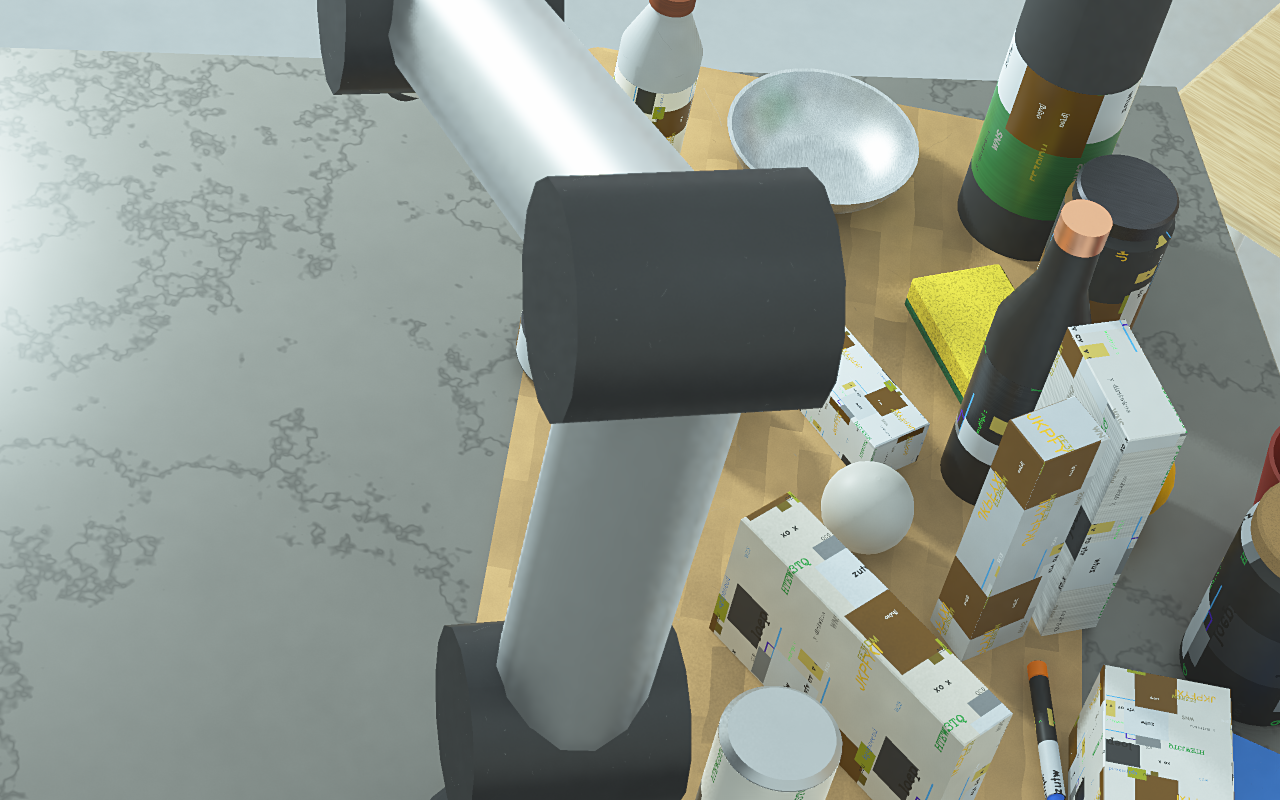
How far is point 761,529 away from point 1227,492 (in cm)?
38.1

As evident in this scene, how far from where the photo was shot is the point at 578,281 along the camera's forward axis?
1030 mm

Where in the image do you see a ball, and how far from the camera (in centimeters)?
(867,507), 163.1 centimeters

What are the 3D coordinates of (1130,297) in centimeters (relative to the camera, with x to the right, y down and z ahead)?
(31.7, -6.6, 176.4)

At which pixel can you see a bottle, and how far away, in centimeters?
(1024, 345), 160.8 centimeters

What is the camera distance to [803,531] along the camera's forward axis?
5.048 feet

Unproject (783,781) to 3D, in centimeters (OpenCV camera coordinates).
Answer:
(7.4, 19.7, 140.6)

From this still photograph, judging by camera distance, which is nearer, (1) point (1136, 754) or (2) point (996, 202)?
(1) point (1136, 754)

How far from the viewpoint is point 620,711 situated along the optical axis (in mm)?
1283

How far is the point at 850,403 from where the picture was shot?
1.701 metres

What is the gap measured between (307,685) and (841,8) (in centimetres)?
199.5

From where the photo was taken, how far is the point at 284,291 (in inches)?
68.61

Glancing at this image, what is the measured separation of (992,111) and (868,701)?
482 mm

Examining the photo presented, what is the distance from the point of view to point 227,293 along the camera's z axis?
173.4cm

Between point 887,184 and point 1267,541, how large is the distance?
0.439 m

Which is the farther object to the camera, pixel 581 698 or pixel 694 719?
pixel 694 719

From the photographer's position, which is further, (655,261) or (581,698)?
(581,698)

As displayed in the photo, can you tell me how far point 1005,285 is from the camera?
5.938 ft

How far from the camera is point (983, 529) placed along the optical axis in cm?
156.3
